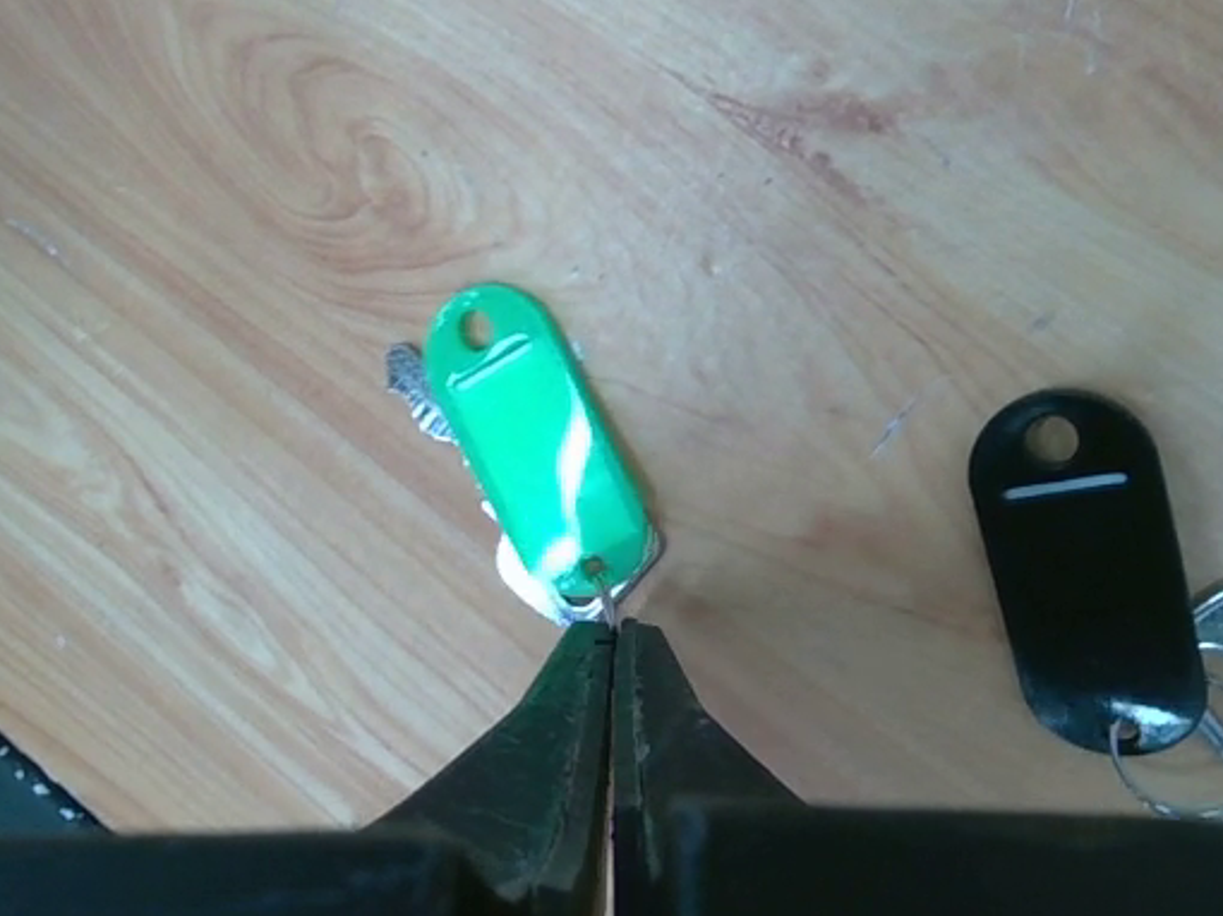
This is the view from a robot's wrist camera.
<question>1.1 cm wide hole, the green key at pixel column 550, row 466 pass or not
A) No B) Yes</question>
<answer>A</answer>
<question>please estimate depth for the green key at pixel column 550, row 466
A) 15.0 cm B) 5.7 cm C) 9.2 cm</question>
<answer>A</answer>
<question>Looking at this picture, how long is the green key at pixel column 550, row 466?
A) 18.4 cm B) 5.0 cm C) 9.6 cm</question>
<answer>B</answer>
